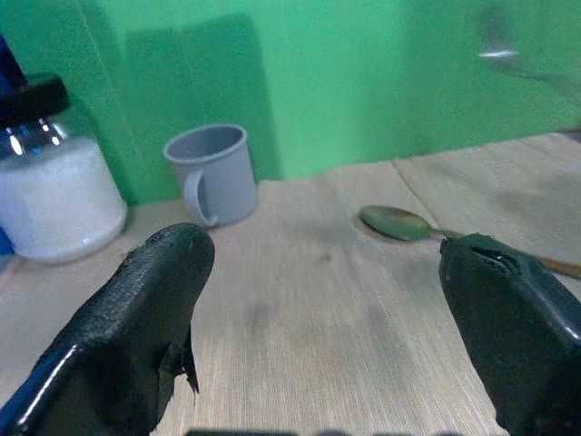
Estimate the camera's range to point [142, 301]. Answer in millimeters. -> Maybe 66 mm.
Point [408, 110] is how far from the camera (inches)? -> The camera is 16.6 in from point [408, 110].
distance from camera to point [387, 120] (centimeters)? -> It's about 42.5 cm away.
